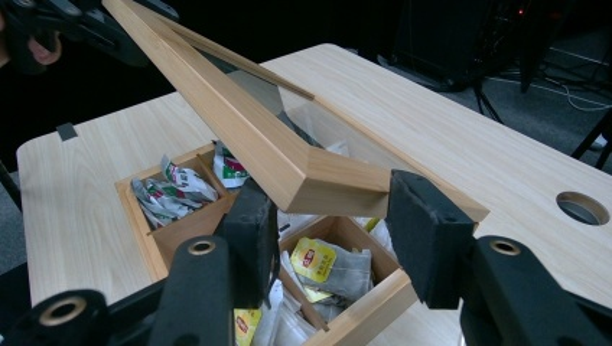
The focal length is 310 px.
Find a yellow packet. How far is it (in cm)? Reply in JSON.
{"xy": [313, 255], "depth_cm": 24.5}
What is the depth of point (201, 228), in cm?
27.8
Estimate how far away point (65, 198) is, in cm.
38.1
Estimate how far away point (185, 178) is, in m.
0.292
